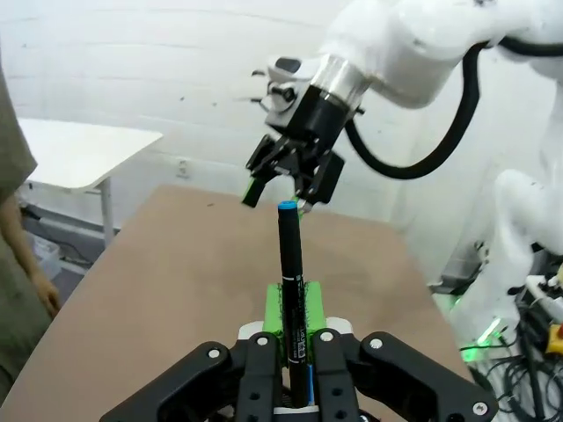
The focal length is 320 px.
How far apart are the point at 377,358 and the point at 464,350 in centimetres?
68.0

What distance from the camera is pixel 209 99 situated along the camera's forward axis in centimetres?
159.1

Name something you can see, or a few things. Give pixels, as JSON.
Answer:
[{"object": "marker", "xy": [290, 281]}]

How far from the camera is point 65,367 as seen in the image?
0.28 meters

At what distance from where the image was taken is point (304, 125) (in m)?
0.35

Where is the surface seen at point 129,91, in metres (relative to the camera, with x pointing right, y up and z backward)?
(-0.853, 0.698, -1.566)

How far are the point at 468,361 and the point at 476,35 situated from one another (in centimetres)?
62.6

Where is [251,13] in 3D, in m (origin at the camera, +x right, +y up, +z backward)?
(-0.151, 1.015, -1.376)

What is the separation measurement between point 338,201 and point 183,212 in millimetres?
1215

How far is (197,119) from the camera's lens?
1.64 m

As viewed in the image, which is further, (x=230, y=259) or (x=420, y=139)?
(x=420, y=139)

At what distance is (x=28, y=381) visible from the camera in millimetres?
242

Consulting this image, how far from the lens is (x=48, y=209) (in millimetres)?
1940

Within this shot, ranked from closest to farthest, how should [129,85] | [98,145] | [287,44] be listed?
[98,145], [287,44], [129,85]

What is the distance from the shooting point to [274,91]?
1.097 feet

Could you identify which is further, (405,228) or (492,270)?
(405,228)

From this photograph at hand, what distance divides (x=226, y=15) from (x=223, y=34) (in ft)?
0.35

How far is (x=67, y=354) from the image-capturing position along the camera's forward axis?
295 millimetres
